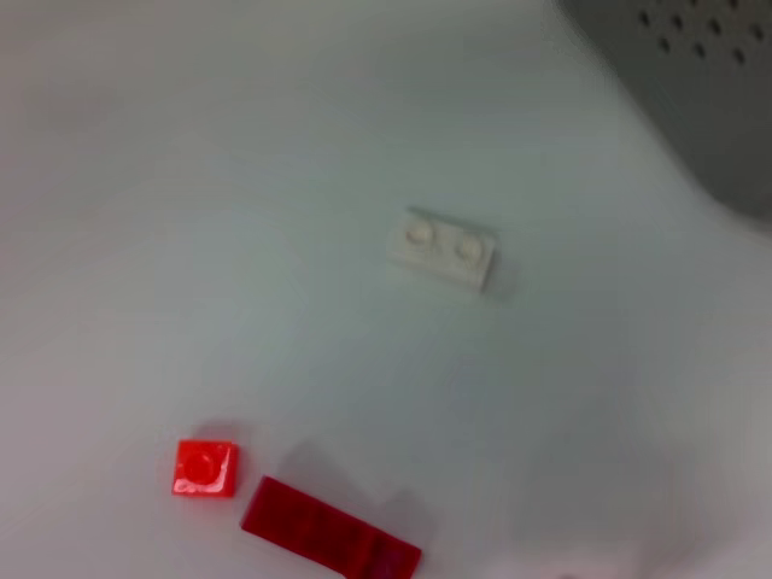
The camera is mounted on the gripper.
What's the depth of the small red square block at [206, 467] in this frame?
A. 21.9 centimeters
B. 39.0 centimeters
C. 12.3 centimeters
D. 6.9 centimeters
A

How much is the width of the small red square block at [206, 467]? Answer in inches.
0.7 inches.

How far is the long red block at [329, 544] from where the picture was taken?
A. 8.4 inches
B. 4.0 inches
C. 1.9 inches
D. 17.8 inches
A

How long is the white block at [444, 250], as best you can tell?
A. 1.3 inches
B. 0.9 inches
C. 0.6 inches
A

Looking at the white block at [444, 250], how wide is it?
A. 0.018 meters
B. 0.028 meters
A

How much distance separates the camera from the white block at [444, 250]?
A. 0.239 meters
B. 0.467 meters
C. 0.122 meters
A

